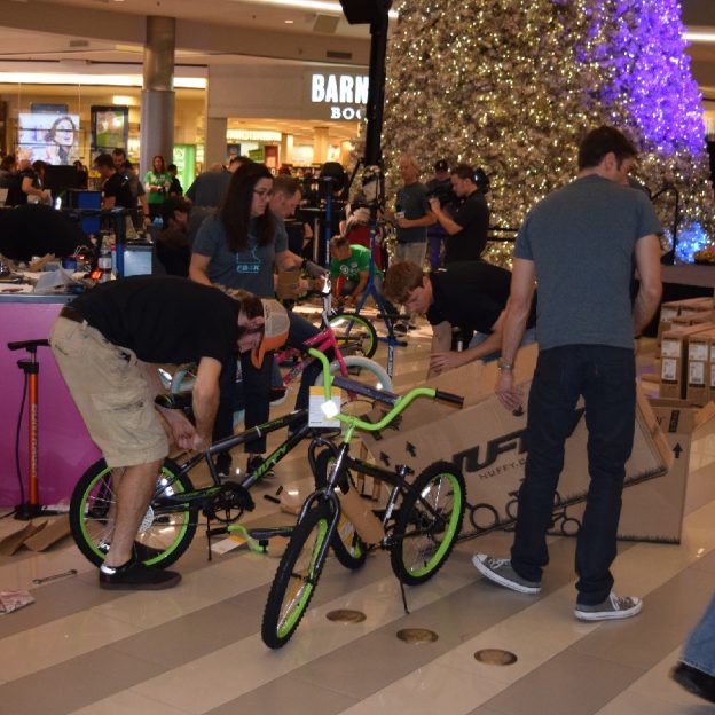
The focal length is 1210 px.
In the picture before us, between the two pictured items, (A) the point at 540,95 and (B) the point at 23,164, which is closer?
(A) the point at 540,95

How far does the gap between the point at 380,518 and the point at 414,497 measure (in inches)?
10.0

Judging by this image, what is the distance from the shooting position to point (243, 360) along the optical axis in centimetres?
584

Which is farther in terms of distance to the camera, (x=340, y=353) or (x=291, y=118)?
(x=291, y=118)

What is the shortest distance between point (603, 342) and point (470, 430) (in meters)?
0.91

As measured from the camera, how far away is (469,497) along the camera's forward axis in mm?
4883

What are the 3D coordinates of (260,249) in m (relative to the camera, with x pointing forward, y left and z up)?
(6.01, 0.48, 0.54)

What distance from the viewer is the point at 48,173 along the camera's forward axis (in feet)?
51.4

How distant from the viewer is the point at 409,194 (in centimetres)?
1161

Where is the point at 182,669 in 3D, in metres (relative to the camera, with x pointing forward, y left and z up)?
(3.71, 0.54, -0.96)

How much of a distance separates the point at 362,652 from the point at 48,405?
2.15 meters

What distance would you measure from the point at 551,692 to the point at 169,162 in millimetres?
20698

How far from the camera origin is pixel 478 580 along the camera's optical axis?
4648 millimetres

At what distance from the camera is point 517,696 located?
3602 millimetres

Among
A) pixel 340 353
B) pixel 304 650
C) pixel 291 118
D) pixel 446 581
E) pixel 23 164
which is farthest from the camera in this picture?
pixel 291 118

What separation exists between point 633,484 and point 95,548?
208 cm

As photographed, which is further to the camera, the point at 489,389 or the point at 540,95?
the point at 540,95

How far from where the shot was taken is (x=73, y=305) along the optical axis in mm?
4238

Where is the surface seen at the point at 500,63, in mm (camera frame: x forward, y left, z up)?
(13008, -1534, 3160)

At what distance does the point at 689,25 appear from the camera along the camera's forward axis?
2034 cm

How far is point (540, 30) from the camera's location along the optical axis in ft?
42.3

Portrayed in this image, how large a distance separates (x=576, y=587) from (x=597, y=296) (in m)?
1.03

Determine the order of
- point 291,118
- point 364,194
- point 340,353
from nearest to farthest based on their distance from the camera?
1. point 340,353
2. point 364,194
3. point 291,118
